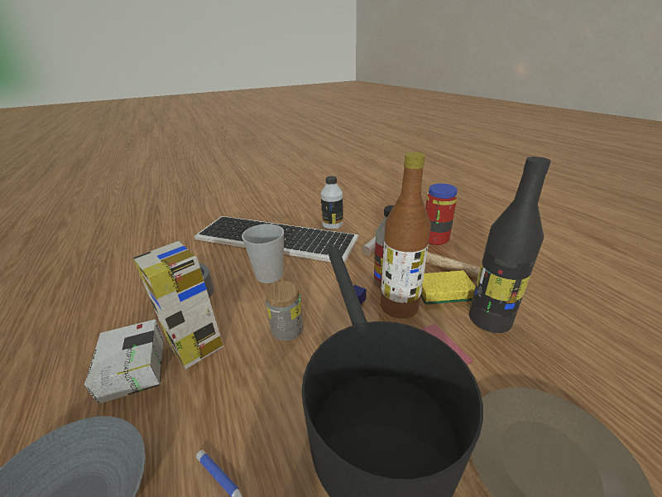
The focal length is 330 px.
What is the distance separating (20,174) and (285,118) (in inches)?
62.52

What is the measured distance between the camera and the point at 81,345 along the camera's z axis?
1.937ft

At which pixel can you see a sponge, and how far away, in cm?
(447, 287), 65.0 cm

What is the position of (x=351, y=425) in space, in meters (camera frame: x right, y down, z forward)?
(0.028, 0.242, 0.446)

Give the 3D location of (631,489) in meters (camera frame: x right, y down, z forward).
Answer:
(0.337, 0.269, 0.365)

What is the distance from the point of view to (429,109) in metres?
2.56

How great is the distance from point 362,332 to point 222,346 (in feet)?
0.88

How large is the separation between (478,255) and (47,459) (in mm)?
849

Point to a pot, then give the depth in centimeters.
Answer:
(388, 407), 46.5 centimeters

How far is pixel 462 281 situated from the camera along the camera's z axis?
667 millimetres

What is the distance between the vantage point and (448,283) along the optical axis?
2.170 feet

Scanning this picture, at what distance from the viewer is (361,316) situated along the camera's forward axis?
466 millimetres

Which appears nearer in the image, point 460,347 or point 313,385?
point 313,385

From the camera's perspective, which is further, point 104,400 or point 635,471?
point 104,400

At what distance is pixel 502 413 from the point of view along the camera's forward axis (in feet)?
1.47

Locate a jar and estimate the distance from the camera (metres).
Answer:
[284,311], 0.540 metres

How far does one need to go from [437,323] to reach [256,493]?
393 millimetres

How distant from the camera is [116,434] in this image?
0.42 meters

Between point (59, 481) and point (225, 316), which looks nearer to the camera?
point (59, 481)

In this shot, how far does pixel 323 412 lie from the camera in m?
0.46

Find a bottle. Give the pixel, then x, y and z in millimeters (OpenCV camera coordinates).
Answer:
(510, 253), at (277, 8, 500)
